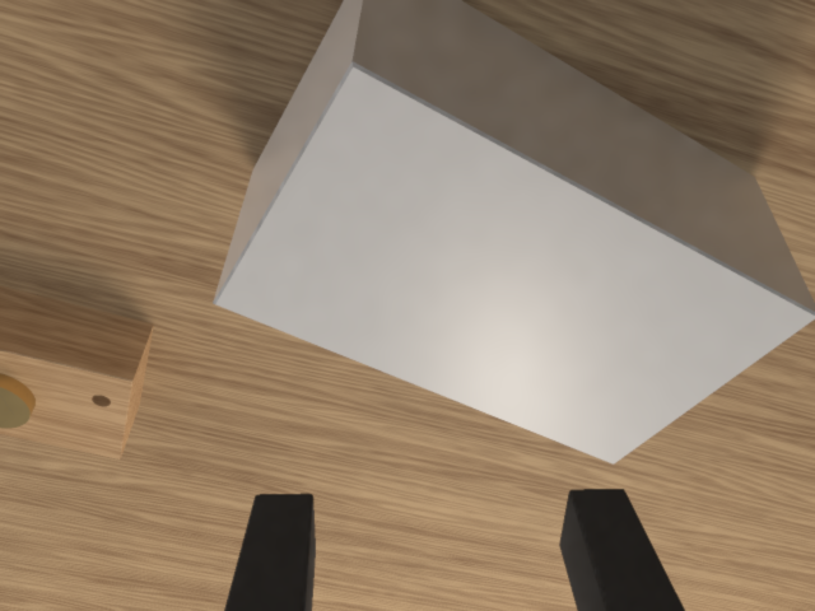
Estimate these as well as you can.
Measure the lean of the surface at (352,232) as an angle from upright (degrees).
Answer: about 90 deg
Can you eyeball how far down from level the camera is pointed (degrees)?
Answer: about 45 deg
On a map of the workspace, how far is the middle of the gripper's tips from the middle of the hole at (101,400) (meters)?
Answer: about 0.231 metres
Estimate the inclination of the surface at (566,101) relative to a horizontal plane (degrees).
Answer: about 90 deg
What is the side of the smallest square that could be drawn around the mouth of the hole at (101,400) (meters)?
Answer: about 0.008 metres
